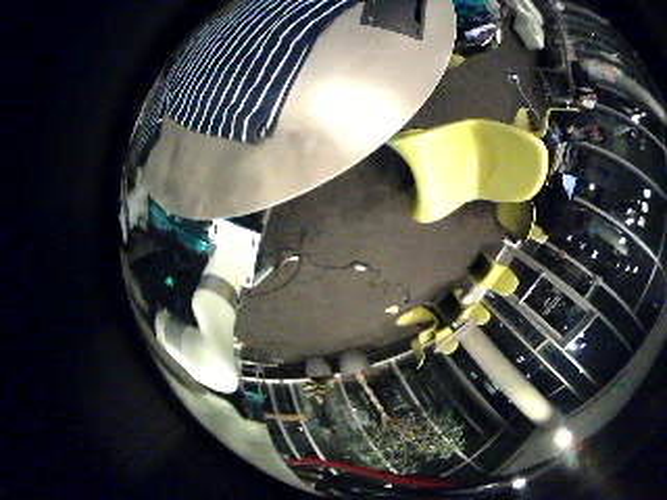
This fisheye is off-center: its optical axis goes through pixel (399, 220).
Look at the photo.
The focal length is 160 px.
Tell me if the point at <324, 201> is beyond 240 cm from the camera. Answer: No.
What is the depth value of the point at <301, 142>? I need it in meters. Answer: About 0.22 m.
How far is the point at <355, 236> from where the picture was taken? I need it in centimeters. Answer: About 124 cm.
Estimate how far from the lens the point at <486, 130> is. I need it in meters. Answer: About 0.66 m.
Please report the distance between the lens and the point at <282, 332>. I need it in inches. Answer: About 52 in.
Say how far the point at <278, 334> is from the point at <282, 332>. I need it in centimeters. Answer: About 9 cm.
